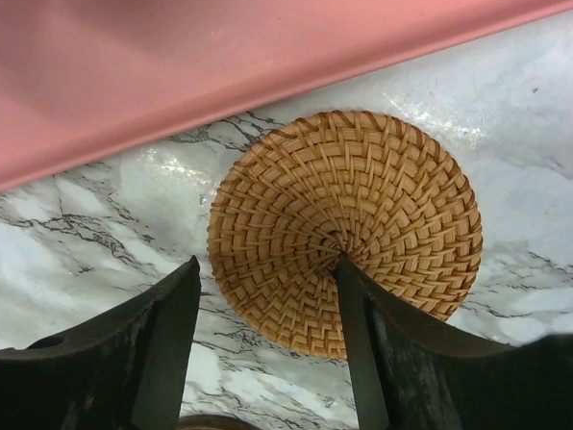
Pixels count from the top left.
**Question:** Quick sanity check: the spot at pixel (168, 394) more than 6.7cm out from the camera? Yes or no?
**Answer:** yes

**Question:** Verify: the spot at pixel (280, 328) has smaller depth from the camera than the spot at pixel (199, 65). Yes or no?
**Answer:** no

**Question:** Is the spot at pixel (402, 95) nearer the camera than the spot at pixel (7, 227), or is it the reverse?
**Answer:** the spot at pixel (402, 95)

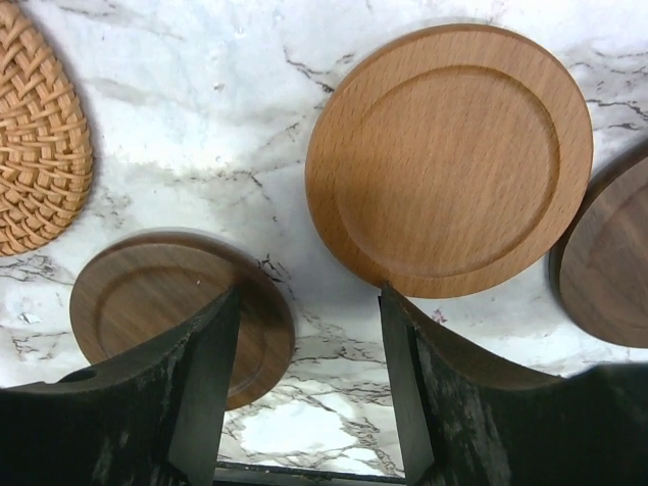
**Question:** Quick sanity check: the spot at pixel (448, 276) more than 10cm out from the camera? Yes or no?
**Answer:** yes

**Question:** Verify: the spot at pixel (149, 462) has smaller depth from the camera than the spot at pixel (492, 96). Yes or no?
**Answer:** yes

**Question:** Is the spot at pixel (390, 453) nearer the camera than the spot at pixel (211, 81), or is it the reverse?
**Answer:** the spot at pixel (211, 81)

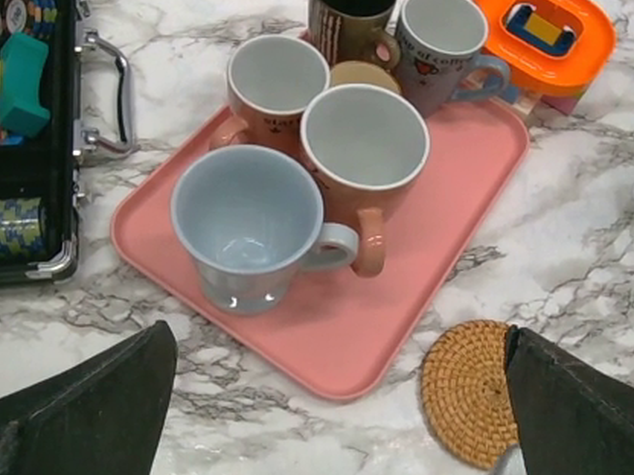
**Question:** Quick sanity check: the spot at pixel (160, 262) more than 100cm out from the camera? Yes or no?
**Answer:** no

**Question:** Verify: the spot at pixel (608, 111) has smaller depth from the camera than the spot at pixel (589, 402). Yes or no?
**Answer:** no

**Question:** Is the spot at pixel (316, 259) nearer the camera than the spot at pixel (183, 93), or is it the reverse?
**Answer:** the spot at pixel (316, 259)

